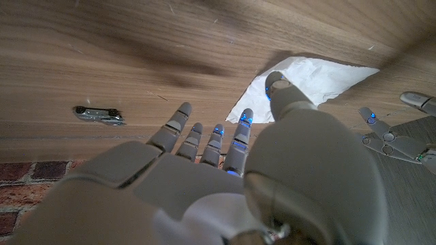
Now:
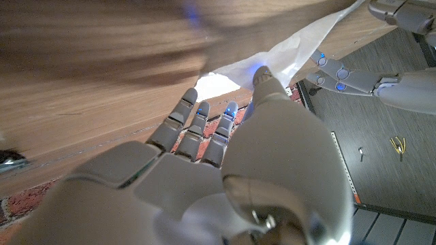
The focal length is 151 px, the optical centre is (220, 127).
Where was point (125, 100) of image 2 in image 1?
[192, 100]
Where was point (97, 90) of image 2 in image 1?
[185, 86]
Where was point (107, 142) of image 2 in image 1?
hidden
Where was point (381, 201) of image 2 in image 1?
out of view
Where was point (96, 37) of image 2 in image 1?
[204, 55]
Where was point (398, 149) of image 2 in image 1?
out of view
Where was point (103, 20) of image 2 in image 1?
[212, 49]
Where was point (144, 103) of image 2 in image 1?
[200, 108]
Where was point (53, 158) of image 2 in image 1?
[124, 134]
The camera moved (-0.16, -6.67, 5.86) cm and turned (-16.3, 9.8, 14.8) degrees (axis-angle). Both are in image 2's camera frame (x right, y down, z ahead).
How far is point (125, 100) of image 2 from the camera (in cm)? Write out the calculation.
In image 1: (192, 100)
Lens distortion: small
Without the rotation = (192, 100) rotated by (16.3, -9.8, -14.8) degrees = (147, 63)
Shift in y = 63 − 100 = -37 px
Pixels from centre = 63 − 127 = -64 px
Depth = (focal length × move down − pixels from centre × move ahead) ÷ shift = (151 × (-6.67) − (-64) × 5.86) ÷ (-37) = (-1007.17 − (-375.04)) ÷ (-37) = -632.13 ÷ (-37) = 17.1 cm
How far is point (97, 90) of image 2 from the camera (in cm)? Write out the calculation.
In image 1: (185, 86)
Lens distortion: small
Without the rotation = (185, 86) rotated by (16.3, -9.8, -14.8) degrees = (132, 47)
Shift in y = 47 − 90 = -43 px
Pixels from centre = 47 − 127 = -80 px
Depth = (focal length × move down − pixels from centre × move ahead) ÷ shift = (151 × (-6.67) − (-80) × 5.86) ÷ (-43) = (-1007.17 − (-468.8)) ÷ (-43) = -538.37 ÷ (-43) = 12.5 cm
